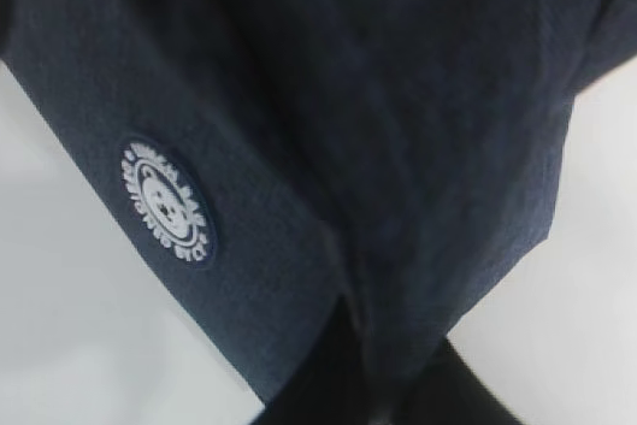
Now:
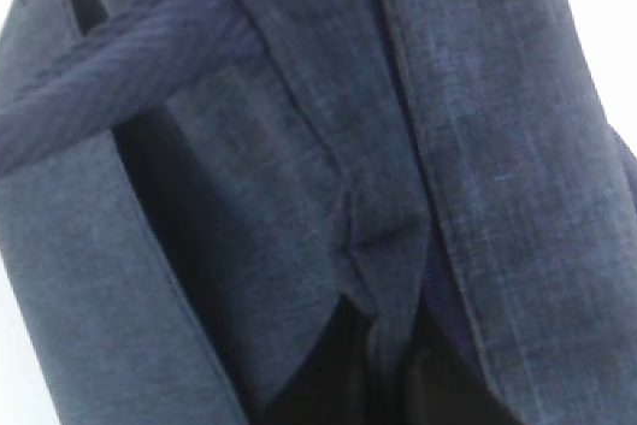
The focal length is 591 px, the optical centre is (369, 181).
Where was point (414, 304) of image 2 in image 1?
moved
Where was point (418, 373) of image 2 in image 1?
on the gripper
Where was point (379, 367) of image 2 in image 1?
on the gripper
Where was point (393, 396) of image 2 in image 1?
on the gripper
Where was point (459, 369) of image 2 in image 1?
on the gripper
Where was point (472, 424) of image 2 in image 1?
on the gripper
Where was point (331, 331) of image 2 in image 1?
on the gripper
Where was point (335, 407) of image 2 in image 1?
on the gripper
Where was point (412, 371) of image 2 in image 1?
on the gripper
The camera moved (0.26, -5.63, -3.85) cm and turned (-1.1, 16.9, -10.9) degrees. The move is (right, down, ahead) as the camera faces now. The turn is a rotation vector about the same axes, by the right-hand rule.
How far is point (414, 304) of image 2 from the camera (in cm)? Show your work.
In image 1: it moved, so can't triangulate
Estimated depth: about 10.5 cm
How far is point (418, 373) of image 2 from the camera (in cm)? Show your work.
In image 1: it moves with the camera, so can't triangulate
Estimated depth: about 8.6 cm
